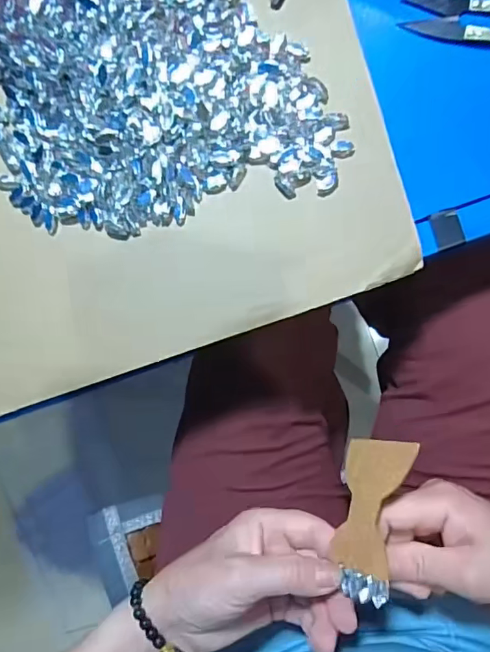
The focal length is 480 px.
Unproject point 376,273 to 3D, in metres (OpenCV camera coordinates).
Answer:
(0.078, -0.029, 0.285)

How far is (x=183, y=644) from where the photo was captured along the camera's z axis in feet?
0.816

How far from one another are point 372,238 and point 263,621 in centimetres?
23.7

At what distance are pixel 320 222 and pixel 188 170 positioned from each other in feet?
0.264

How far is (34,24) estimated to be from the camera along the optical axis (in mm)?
302

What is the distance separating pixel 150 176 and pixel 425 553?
262 mm

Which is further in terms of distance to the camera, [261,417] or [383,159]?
[261,417]

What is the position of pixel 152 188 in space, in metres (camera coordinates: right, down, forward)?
(-0.051, -0.075, 0.297)

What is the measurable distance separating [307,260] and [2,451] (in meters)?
0.939

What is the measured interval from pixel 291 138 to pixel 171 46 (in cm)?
7.8

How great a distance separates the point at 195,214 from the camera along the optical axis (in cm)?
30.2

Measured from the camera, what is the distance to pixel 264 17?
299 mm

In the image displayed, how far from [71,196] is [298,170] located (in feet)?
0.435

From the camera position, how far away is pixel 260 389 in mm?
393

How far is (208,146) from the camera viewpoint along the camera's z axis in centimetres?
29.2

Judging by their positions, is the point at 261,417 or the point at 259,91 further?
the point at 261,417

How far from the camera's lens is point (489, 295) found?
35.8 cm

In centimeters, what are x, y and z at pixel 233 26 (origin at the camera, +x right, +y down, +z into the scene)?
(-0.4, -16.0, 29.6)

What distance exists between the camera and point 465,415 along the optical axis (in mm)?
358

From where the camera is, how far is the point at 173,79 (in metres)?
0.287

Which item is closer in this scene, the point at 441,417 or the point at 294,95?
the point at 294,95
